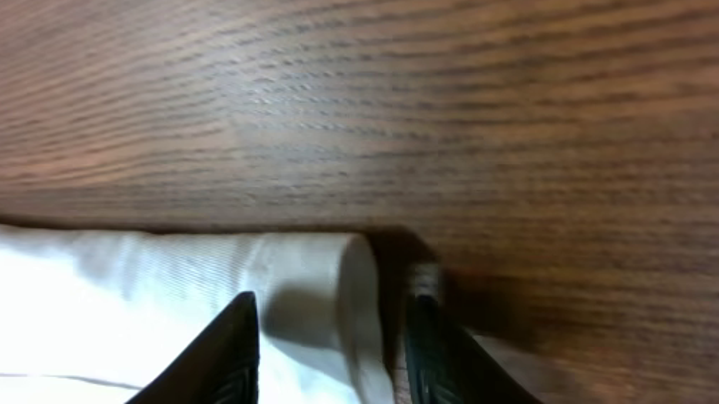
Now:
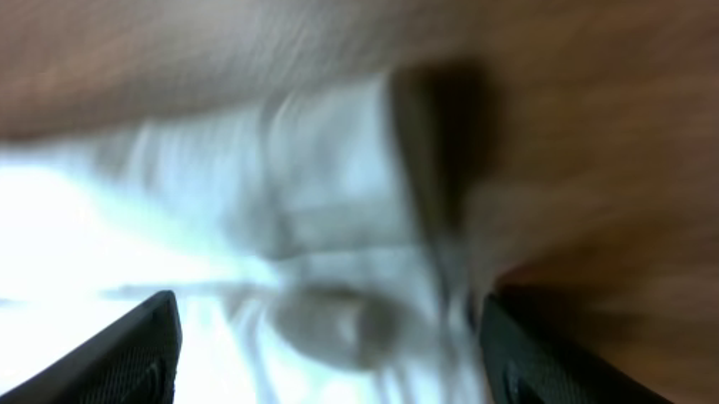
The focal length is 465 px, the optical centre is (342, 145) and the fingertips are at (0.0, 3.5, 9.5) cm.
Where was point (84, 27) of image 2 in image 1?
[85, 134]
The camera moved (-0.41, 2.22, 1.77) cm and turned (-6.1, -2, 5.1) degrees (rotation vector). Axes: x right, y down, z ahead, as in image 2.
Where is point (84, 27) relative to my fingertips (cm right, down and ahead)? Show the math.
Same point in image 1: (85, 134)
Lens distortion: small
With the camera's turn undone = (85, 134) rotated by (6.1, 2, -5.1) degrees = (102, 107)
Parallax in y = 107 − 27 = 80 px
Pixels from centre = 107 − 145 = -38 px
Depth = (focal length × move down − pixels from centre × move ahead) ÷ parallax = (465 × 2.22 − (-38) × 1.77) ÷ 80 = (1032.3 − (-67.26)) ÷ 80 = 1099.56 ÷ 80 = 13.7 cm
Right of the camera = (x − centre x) × depth ÷ focal length = (84 − 342) × 13.7 ÷ 465 = -7.6 cm
Down from the camera = (y − centre y) × depth ÷ focal length = (27 − 145) × 13.7 ÷ 465 = -3.5 cm
Offset = (right, down, depth) − fingertips = (-7.6, -3.5, 13.7) − (0.0, 3.5, 9.5) = (-7.6, -7.0, 4.2) cm
Is that point where the fingertips would close? no
